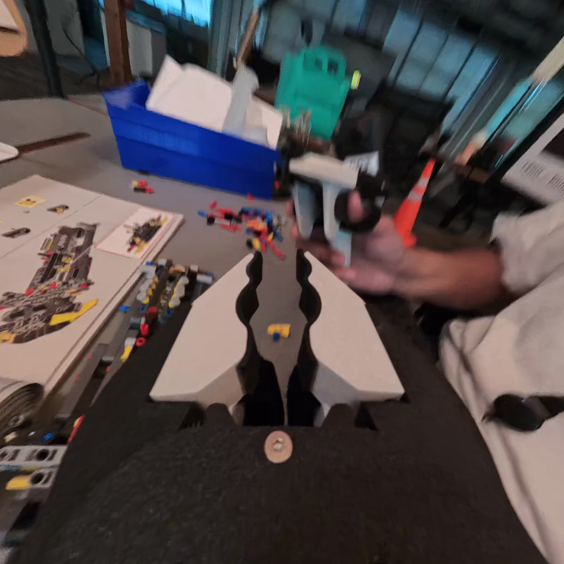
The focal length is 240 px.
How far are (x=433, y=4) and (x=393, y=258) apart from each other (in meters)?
6.792

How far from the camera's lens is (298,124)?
3.599ft

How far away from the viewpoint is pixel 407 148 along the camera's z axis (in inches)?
41.40

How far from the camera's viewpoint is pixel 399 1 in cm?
431.4

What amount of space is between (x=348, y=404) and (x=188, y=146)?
446mm

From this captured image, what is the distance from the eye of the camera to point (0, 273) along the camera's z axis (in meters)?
0.205

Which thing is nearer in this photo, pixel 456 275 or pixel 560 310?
pixel 560 310

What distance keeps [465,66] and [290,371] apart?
7.254 meters

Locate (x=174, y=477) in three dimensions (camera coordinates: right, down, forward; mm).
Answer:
(-21, 37, 45)

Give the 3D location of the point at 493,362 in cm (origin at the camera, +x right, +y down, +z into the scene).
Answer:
(24.3, 9.3, 27.2)

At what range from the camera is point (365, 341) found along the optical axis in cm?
8.0

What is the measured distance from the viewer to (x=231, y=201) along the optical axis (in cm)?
43.5

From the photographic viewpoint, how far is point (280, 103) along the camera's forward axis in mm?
1139

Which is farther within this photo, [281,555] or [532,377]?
[532,377]

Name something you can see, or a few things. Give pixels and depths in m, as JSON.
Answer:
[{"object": "open instruction booklet", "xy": [61, 259], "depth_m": 0.235}, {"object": "orange cone", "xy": [412, 204], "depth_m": 1.935}, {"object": "blue bin", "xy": [189, 152], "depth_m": 0.395}, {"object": "partly built chassis", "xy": [162, 290], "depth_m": 0.214}, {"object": "grey table", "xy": [195, 238], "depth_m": 0.326}]

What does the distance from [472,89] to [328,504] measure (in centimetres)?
741.7

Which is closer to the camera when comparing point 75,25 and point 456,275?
point 456,275

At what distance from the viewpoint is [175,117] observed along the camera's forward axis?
1.165 feet
